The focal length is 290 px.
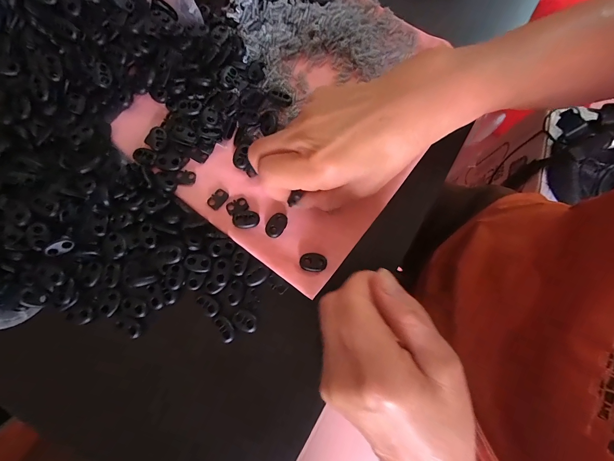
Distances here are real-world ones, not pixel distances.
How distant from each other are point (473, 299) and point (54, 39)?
1.486 ft

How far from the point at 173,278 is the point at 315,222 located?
12.2cm

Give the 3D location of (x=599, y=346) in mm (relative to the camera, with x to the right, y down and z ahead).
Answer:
(191, 75, 191)

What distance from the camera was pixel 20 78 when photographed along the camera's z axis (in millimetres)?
245

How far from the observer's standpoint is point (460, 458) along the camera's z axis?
0.496 feet

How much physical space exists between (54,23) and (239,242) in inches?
9.23

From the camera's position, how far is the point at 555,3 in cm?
71.7

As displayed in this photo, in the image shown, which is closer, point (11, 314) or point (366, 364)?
point (366, 364)

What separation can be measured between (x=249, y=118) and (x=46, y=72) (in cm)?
17.2

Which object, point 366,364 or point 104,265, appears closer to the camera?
point 366,364

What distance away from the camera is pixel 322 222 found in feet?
0.819

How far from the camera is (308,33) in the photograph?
0.902 feet

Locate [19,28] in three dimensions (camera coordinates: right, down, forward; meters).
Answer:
(-0.232, -0.163, 0.238)

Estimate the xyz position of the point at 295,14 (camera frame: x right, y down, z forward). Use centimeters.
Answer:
(-1.1, -20.3, 27.7)

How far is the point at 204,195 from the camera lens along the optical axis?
251mm

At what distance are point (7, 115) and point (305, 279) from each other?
0.285m

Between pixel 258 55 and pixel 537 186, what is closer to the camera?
pixel 258 55

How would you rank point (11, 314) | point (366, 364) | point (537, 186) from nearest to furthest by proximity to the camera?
point (366, 364) → point (11, 314) → point (537, 186)

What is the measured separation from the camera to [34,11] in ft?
0.776

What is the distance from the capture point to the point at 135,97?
262 millimetres

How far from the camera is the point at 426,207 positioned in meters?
0.849

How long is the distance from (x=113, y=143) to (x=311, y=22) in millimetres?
211

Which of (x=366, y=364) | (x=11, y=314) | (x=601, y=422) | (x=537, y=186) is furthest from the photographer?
(x=537, y=186)
